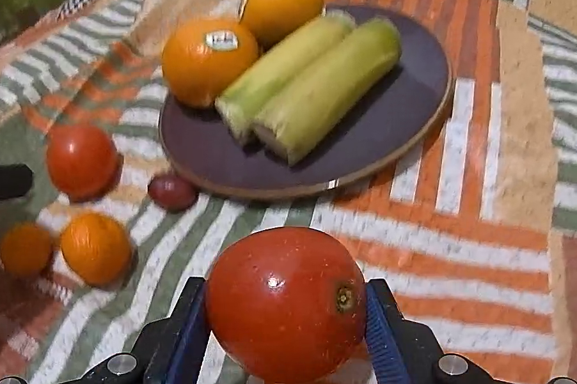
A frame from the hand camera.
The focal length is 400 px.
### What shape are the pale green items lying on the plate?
Long and roughly cylindrical.

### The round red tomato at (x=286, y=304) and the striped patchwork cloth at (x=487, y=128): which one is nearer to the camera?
the round red tomato

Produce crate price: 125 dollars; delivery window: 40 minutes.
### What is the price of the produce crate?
125 dollars.

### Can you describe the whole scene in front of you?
I'm looking at a table covered with a striped cloth in orange, white, green and tan. My gripper is around a red tomato, and beyond it is a dark plate with two pale green stalk-like pieces and orange fruit. Another red tomato, a small dark reddish fruit and two small orange fruits lie on the cloth to the left.

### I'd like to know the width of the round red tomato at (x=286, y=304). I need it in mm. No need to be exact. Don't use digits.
forty-four millimetres

